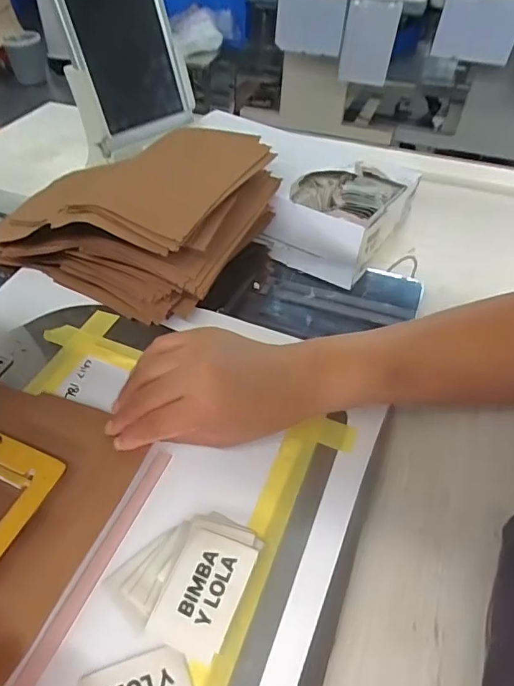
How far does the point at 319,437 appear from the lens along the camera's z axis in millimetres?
366

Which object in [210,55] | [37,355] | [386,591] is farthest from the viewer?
[210,55]

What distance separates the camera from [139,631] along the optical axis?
0.26 meters

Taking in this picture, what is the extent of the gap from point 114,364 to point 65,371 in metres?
0.04

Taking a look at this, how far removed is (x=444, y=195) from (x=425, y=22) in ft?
7.04

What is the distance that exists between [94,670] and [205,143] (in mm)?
516

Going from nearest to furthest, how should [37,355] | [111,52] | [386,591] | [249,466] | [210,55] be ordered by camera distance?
[386,591] → [249,466] → [37,355] → [111,52] → [210,55]

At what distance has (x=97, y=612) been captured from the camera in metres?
0.27

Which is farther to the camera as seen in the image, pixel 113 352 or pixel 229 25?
pixel 229 25

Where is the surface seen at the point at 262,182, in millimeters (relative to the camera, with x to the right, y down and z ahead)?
(4, -170, 530)

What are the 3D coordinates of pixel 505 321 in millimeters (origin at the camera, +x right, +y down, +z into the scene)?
(184, -15, 380)

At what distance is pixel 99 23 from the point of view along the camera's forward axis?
0.58m

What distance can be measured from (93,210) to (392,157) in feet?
1.50

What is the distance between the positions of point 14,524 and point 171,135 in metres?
0.45

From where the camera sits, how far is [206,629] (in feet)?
0.85

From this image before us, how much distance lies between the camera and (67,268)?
0.45 meters

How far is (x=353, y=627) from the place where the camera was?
0.966ft

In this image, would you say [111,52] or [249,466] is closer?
[249,466]

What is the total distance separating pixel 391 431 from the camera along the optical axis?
0.41 metres

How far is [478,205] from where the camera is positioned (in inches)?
26.38

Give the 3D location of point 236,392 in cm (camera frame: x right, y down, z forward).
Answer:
(-1.4, 3.2, 30.9)

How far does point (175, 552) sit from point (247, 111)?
279.1cm
